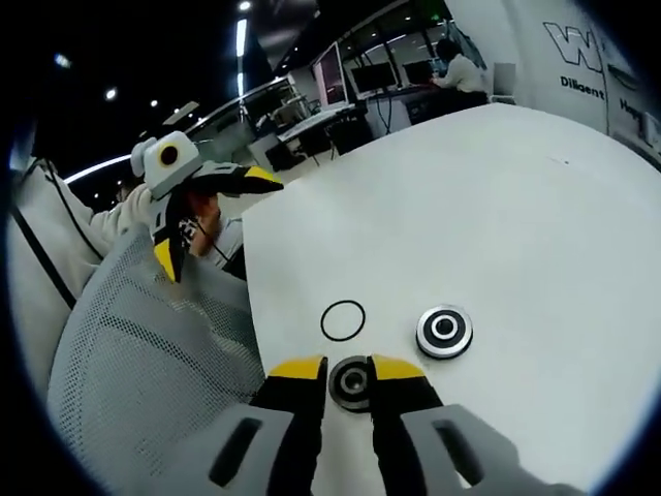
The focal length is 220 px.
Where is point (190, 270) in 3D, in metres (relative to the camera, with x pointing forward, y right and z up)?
(0.234, -0.192, -0.021)

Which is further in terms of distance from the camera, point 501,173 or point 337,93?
point 337,93

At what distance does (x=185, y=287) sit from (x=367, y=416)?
0.24 m

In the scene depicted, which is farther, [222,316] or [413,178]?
[413,178]

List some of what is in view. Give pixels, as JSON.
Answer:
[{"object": "loose black rubber ring", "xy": [341, 319]}]

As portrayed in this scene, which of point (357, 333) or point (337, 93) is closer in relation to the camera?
point (357, 333)

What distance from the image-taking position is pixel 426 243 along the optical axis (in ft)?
0.74

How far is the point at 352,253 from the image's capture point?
0.26 meters

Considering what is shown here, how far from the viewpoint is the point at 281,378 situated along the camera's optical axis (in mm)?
82

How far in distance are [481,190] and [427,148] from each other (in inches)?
8.61

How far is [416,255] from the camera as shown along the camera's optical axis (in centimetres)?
21.8

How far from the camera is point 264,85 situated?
3.82m

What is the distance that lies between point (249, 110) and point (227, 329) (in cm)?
370.6

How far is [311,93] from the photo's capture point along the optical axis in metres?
4.06

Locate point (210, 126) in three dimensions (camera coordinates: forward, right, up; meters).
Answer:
(3.858, -3.073, 3.020)

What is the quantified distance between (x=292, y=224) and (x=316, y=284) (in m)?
0.16

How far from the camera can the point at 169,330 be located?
6.37 inches

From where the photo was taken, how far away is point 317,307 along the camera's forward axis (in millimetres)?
217
